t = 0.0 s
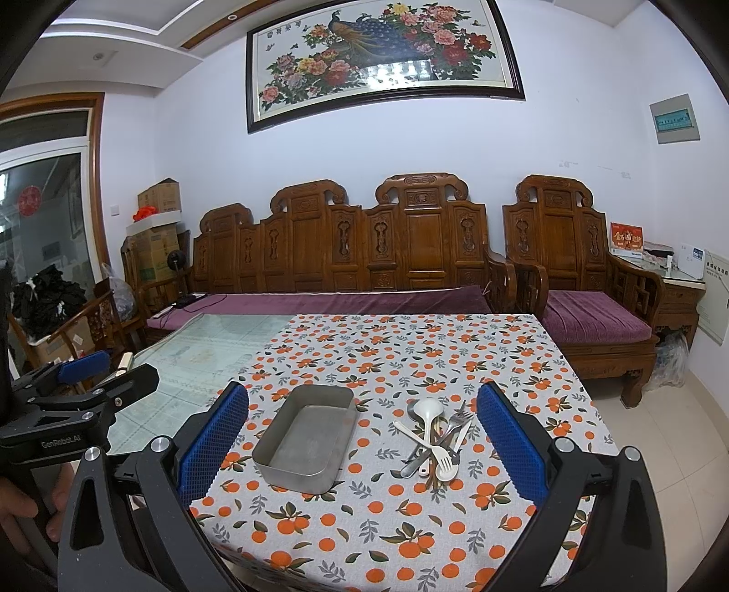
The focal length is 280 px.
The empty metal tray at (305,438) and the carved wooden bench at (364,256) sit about 1.26 m from each other.
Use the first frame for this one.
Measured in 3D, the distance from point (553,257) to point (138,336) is 2.84 m.
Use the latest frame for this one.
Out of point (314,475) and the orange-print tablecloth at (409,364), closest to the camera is point (314,475).
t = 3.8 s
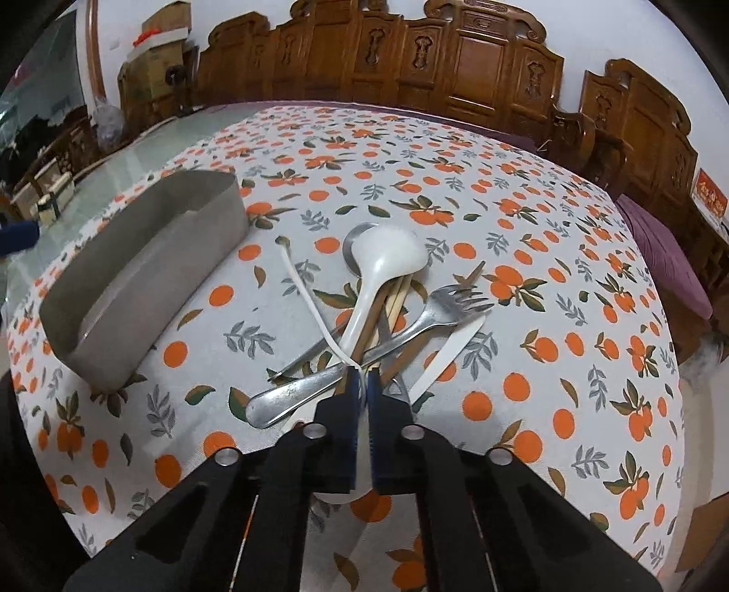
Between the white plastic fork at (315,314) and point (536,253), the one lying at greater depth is point (536,253).
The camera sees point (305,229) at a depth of 0.24 m.
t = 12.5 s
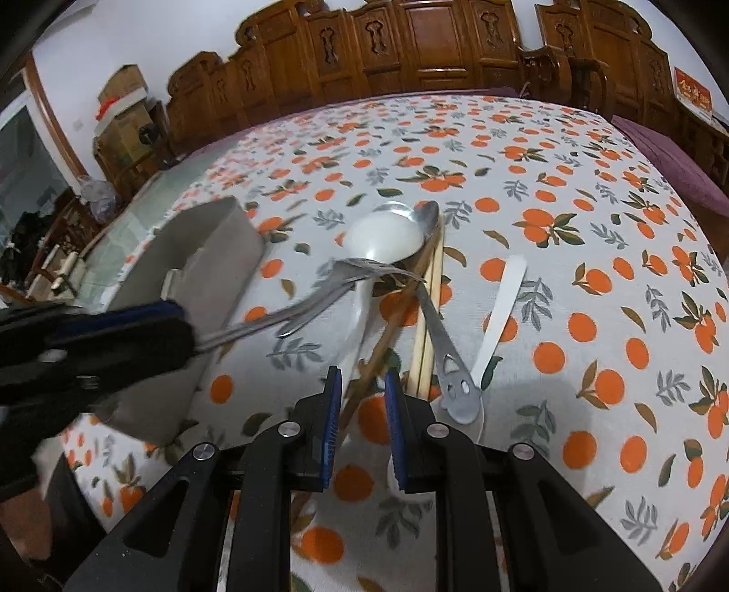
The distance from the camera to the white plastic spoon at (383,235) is 0.17 m.
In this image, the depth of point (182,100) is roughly 1.16 m.
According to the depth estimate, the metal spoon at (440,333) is 0.15 m from the camera.
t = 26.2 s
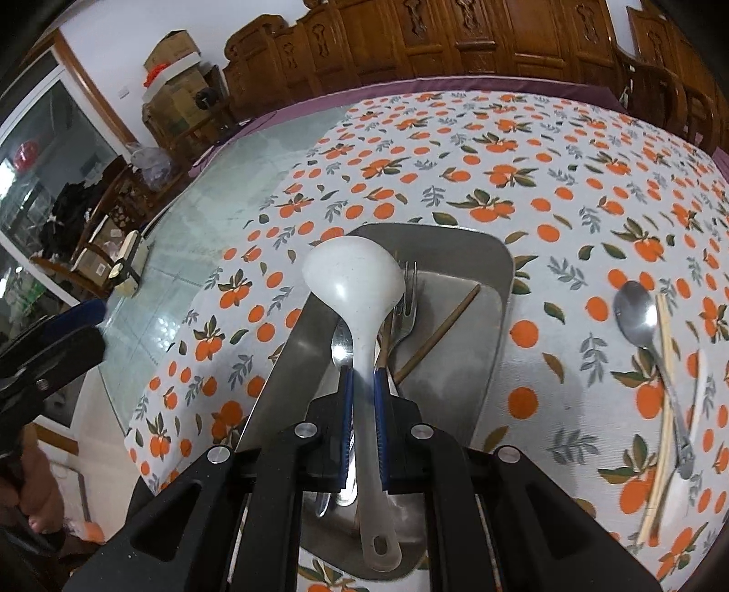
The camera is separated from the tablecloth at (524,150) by 0.27 m.
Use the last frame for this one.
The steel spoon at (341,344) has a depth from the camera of 0.20 m.
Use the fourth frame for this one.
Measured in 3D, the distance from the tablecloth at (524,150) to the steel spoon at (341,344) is 0.32 m.
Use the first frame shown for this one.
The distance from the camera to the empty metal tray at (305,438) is 0.45 m.
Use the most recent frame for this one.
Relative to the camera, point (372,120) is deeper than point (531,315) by 0.26 m.
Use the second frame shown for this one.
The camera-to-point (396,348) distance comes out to 0.17 m.
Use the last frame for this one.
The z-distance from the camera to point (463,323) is 0.19 m.
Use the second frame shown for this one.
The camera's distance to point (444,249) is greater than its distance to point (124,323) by 0.10 m.
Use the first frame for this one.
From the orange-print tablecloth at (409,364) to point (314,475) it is 0.38 m.
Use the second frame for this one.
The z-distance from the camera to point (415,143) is 0.40 m.
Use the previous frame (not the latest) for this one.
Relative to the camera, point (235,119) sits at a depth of 1.20 m.
